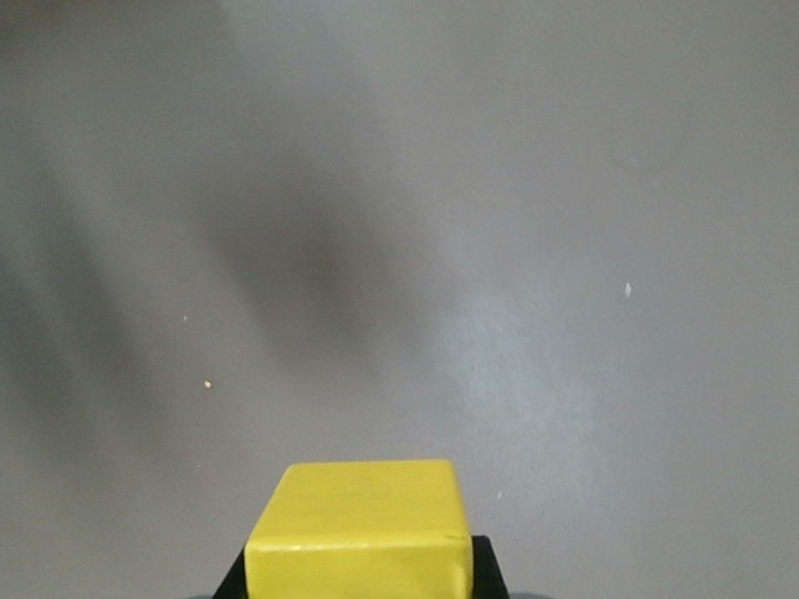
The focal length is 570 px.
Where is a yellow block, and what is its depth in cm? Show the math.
Pixel: (359, 548)
Edges: (247, 583), (471, 583)
Apparent size = 471 - 247 = 224 px
Real size ~ 5.1 cm
Distance from the camera = focal length * real size / apparent size = 570 * 5.1 / 224 = 13.0 cm
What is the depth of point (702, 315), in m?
0.351
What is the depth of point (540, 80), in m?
0.334
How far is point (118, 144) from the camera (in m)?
0.346
